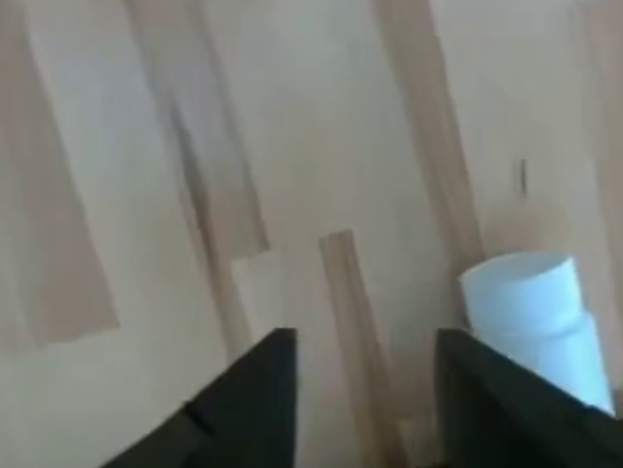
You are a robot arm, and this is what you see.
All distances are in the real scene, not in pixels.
Query: Any idea how far the spot at pixel (574, 4) is from the spot at pixel (8, 71)? A rough figure will do.
Result: 19 cm
Query: How far does the spot at pixel (8, 71) lie from the point of view of this shot? A rough figure will do.
Result: 21 cm
Query: Find the distance between the spot at pixel (600, 14) and the spot at pixel (14, 60). A rough figure will do.
Result: 20 cm
Query: Find the distance between the spot at pixel (600, 14) and the camera. A rough figure will do.
Result: 21 cm
Query: For the spot at pixel (160, 438) and the spot at pixel (399, 340), which is farther from the camera?
Result: The spot at pixel (399, 340)
Query: Find the depth of the spot at pixel (244, 282). A rough figure will do.
Result: 22 cm
Query: what is distance of the spot at pixel (14, 60) to the camera
A rough figure will do.
Result: 21 cm
Query: What depth does the camera see the spot at pixel (574, 4) at? A rough figure will do.
Result: 21 cm
